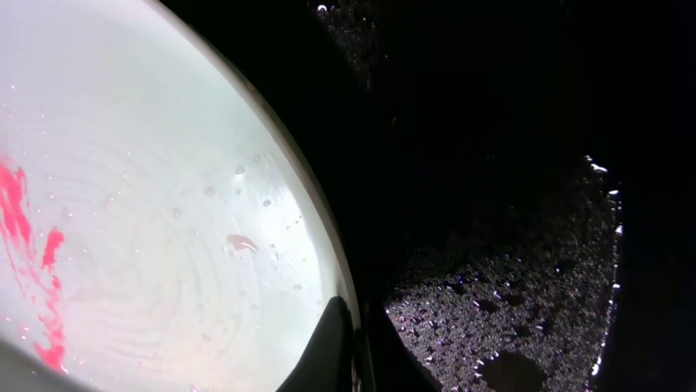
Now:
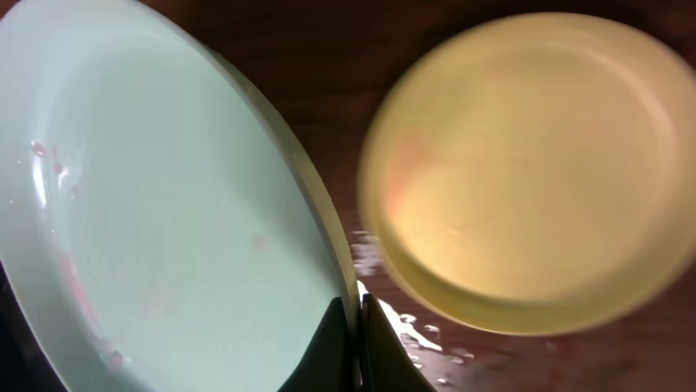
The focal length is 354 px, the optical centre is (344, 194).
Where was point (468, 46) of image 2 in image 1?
out of view
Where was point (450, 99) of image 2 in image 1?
out of view
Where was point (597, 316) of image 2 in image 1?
out of view
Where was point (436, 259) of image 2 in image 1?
out of view
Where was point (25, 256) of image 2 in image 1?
out of view
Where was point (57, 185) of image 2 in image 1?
out of view
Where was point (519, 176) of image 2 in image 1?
out of view
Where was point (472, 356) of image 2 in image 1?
out of view
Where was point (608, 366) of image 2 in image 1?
out of view
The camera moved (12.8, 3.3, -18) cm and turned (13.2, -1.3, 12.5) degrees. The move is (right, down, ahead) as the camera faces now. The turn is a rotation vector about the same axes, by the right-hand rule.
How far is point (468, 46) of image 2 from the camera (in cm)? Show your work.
Same point in image 1: out of view, so can't triangulate
Estimated depth ≈ 20.2 cm
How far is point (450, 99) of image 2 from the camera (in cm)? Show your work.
Same point in image 1: out of view, so can't triangulate
Estimated depth ≈ 21.7 cm
